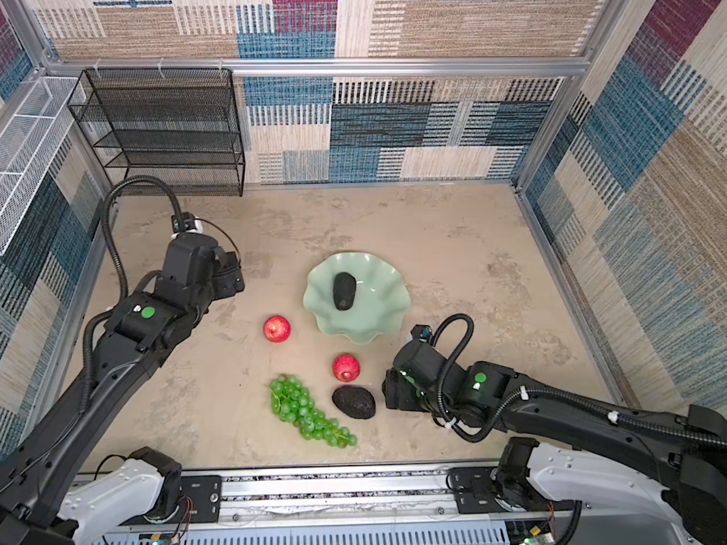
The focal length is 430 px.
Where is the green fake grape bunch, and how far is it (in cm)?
(292, 402), 81.3 cm
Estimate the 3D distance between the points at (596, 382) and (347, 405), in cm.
52.8
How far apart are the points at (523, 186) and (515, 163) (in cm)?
7.4
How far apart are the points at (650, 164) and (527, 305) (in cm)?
37.2
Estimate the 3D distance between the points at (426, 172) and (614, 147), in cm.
45.7
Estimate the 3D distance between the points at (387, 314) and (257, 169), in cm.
55.1
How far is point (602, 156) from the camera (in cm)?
94.4
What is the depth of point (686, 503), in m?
0.43
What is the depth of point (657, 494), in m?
0.48
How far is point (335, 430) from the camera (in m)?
0.81
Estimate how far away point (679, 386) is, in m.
0.76
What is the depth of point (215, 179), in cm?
125.4
